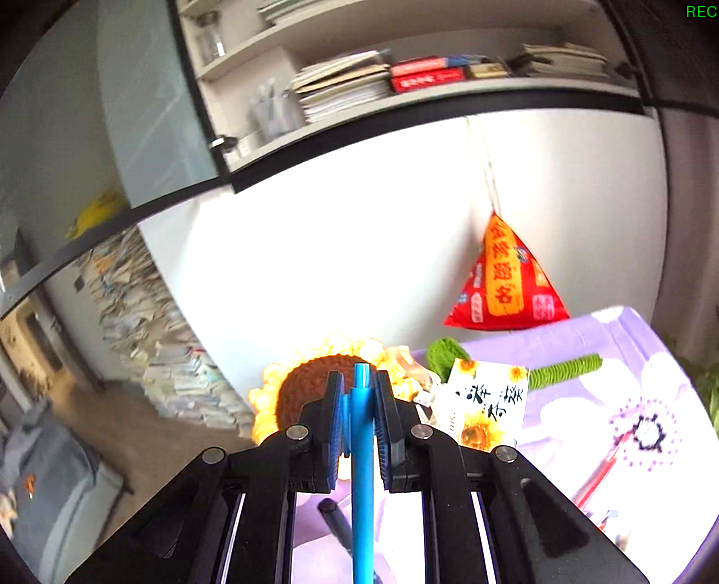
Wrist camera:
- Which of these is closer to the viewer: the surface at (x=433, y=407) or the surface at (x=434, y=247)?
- the surface at (x=433, y=407)
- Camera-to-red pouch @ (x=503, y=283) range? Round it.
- ~39 centimeters
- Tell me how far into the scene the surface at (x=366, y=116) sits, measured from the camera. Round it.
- ~42 centimeters
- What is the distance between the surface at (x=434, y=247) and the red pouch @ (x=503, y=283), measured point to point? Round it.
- ~17 centimeters
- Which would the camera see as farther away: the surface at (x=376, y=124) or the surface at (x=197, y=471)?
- the surface at (x=376, y=124)
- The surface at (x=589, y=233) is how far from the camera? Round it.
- ~42 centimeters
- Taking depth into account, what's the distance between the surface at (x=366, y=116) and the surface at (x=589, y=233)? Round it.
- ~52 centimeters
